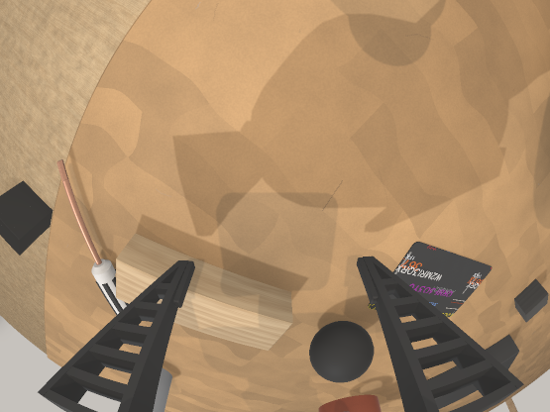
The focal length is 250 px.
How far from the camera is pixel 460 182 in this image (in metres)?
0.102

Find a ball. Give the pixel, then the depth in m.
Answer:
(341, 352), 0.116 m

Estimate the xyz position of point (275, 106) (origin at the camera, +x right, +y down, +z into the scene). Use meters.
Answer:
(0.000, -0.037, 0.090)

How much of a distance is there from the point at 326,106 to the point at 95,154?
0.345 feet

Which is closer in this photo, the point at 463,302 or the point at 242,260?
the point at 242,260

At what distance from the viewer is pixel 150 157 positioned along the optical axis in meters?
0.099

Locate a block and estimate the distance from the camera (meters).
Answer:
(208, 295), 0.107 meters

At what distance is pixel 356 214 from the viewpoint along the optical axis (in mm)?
111

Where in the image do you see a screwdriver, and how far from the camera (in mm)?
[102, 265], 117 mm

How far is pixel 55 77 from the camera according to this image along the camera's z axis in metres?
0.759

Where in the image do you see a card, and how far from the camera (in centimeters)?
[440,276], 13.0 centimeters

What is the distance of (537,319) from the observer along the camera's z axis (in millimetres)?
185

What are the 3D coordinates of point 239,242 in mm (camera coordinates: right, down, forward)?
(-17, 17, 118)

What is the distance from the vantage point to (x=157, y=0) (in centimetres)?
6.8

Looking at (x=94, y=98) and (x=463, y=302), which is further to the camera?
(x=463, y=302)

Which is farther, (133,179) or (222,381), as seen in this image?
(222,381)

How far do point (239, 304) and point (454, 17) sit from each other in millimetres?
162

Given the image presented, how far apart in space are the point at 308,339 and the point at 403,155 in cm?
13.2

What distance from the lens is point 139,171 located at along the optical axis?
10.2 centimetres

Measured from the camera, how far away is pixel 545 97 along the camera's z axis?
2.91 inches
